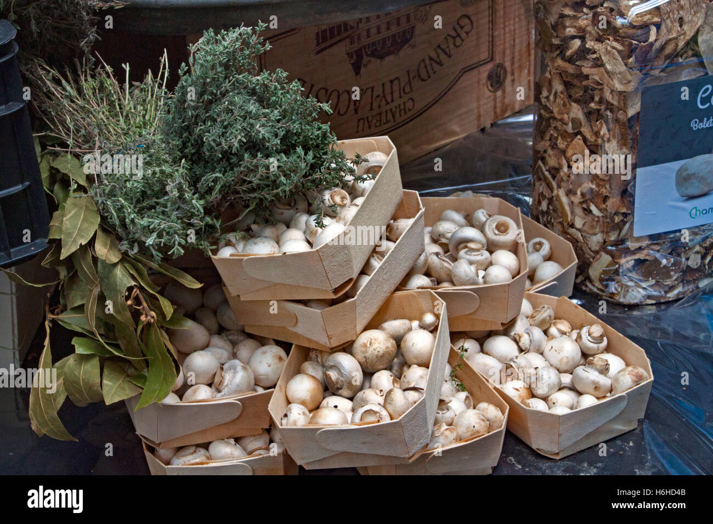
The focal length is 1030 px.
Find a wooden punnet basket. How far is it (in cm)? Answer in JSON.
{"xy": [346, 311], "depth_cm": 95.9}
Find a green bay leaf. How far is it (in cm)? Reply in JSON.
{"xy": [47, 400], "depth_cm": 92.8}
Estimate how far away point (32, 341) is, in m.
1.171
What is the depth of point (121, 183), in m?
0.950
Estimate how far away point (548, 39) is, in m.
1.157
